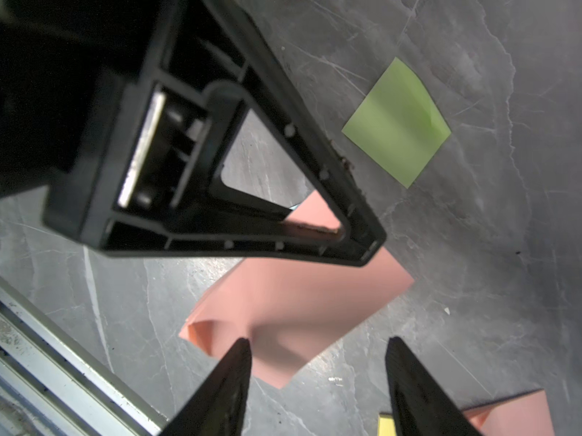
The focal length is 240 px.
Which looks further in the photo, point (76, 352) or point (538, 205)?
point (76, 352)

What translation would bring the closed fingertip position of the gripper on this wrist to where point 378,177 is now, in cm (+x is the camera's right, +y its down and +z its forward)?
(6.7, -8.2, 10.9)

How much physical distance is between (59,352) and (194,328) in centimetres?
23.4

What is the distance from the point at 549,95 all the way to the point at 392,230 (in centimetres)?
16.9

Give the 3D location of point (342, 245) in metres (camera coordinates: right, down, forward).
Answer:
(0.017, 0.008, 0.079)

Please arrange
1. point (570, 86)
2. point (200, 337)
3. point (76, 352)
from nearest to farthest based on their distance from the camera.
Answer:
point (200, 337) < point (570, 86) < point (76, 352)

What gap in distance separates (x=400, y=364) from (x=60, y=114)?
10.4 cm

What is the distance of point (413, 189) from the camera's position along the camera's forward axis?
0.663ft

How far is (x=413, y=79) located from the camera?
0.196 m

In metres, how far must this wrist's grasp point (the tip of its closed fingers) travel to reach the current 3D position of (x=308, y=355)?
0.009

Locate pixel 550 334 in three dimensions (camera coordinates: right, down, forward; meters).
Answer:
(0.223, 0.094, 0.193)

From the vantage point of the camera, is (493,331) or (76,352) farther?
(76,352)

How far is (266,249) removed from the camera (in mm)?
77

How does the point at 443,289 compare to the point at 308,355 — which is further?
the point at 443,289

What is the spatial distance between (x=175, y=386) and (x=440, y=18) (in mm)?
379

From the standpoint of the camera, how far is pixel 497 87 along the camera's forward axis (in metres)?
0.190

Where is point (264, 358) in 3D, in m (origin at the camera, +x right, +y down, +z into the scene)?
(-0.010, 0.054, 0.104)

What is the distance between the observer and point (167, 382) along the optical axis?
234 millimetres

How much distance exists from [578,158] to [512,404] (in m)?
0.205

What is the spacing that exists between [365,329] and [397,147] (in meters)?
0.150

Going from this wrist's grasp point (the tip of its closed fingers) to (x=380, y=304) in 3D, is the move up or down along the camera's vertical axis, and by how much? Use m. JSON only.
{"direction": "up", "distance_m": 0.018}

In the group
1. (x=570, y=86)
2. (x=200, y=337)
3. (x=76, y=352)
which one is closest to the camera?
(x=200, y=337)

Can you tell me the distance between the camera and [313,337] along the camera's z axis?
99 millimetres

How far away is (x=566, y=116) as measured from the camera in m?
0.184

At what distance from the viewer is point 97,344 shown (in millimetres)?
240

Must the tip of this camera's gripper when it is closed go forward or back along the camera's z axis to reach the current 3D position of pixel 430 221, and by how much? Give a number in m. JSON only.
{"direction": "forward", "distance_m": 0.105}

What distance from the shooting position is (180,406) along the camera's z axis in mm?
233
